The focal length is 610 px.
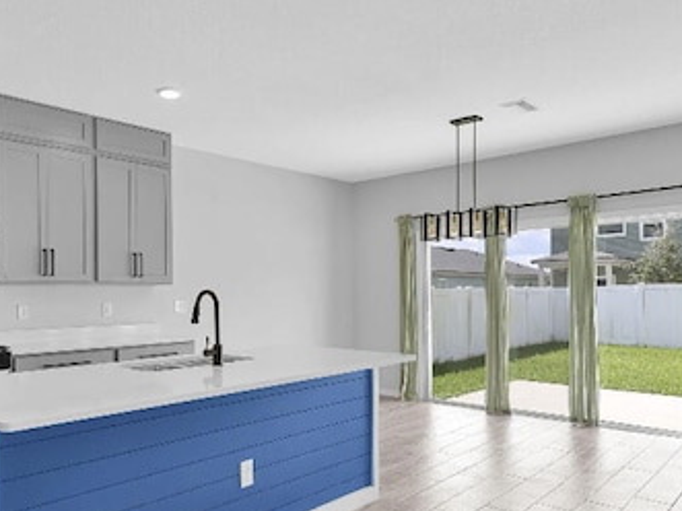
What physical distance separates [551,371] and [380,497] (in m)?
4.37

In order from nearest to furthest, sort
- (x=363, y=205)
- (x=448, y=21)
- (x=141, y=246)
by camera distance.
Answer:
(x=448, y=21) → (x=141, y=246) → (x=363, y=205)

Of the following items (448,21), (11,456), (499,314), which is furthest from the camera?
(499,314)

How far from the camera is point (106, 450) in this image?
7.58 feet

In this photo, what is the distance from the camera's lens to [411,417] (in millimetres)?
6175

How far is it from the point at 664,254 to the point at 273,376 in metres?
4.68

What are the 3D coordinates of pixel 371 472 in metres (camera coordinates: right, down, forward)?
(0.17, 1.33, 3.70)

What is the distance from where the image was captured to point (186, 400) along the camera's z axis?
7.97ft

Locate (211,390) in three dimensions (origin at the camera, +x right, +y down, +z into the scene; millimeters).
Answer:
(-531, 548, 2394)

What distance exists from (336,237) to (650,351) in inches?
142

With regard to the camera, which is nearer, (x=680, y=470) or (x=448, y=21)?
(x=448, y=21)

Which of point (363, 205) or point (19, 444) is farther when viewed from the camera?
point (363, 205)

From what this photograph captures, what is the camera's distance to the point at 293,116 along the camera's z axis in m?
4.95

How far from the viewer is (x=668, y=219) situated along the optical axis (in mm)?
5866

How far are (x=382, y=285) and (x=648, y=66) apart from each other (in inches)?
159

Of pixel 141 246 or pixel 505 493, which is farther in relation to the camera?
pixel 141 246

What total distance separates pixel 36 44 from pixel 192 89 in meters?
1.12

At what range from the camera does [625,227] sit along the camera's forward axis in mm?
6137

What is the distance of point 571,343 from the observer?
5.95 m

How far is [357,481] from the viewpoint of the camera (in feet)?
11.9

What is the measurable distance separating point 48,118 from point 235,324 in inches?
110

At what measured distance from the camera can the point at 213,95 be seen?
14.4ft

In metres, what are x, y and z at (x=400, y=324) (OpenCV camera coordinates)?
(0.66, 0.82, 7.23)
